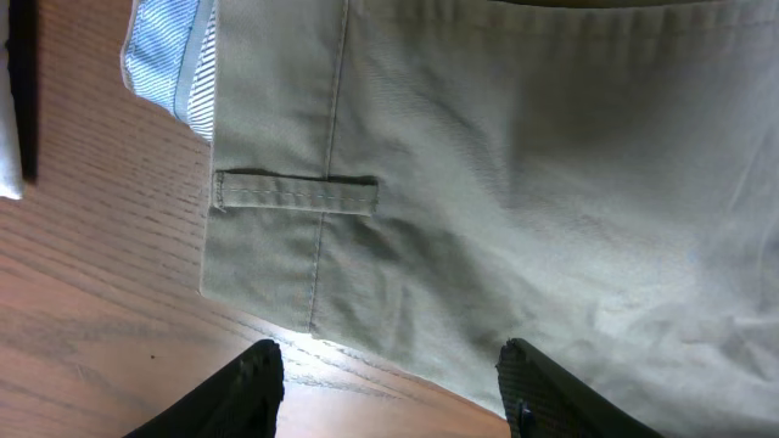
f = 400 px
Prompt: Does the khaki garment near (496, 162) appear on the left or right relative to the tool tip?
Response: right

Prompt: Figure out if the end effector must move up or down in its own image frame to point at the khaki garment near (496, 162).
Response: up

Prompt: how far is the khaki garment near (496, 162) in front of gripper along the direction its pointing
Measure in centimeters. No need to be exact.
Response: about 8 cm

